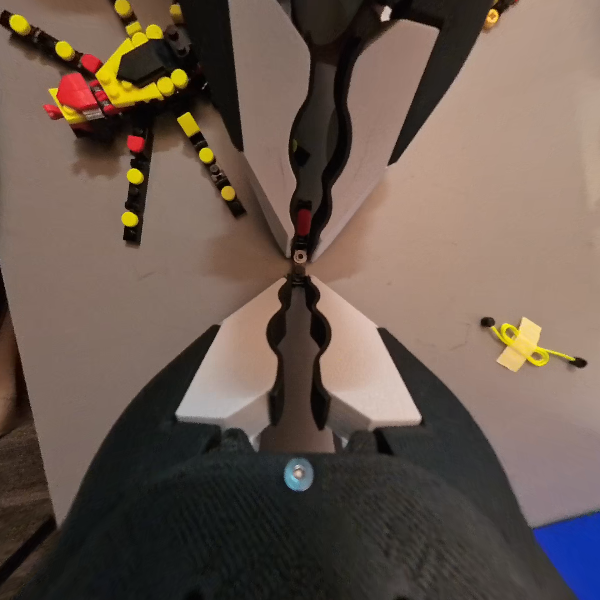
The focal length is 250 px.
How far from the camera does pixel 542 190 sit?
0.540ft

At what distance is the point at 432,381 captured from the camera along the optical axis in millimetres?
74

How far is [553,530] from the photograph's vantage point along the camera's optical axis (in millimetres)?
167

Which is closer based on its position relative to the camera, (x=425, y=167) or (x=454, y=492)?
(x=454, y=492)

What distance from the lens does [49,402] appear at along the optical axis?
0.496ft

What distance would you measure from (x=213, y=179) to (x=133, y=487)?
149 millimetres

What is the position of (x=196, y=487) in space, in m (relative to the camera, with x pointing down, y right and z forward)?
(0.036, -0.020, 0.048)

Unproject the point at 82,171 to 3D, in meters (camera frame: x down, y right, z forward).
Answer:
(-0.075, -0.127, 0.147)

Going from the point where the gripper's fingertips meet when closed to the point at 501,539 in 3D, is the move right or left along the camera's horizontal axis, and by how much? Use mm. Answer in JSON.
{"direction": "right", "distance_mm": 34}

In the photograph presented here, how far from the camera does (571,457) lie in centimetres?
17.3

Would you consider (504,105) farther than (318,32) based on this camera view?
Yes

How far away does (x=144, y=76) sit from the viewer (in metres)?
0.127

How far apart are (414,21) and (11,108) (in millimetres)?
212

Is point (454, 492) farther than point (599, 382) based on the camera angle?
No

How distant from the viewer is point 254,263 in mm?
156

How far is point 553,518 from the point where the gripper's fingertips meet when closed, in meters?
0.242

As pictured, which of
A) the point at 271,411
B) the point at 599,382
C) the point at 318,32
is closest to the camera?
the point at 271,411

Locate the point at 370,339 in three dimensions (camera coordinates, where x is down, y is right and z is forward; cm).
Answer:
(1.4, 2.5, 8.9)

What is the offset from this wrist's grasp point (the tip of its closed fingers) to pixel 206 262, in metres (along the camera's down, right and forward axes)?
(-0.009, -0.057, 0.002)

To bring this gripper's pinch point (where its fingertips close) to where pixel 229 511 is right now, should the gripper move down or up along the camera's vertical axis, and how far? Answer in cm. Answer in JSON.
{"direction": "down", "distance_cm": 5.2}

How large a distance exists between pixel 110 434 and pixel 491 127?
243 mm

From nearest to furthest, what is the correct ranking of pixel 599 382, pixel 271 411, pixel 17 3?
pixel 271 411, pixel 17 3, pixel 599 382

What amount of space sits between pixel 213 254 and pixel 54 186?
98 millimetres

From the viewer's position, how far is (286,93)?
8.8 cm

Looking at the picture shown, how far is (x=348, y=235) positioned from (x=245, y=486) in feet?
0.463

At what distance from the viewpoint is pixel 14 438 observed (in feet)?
2.792

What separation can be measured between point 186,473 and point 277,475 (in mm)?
18
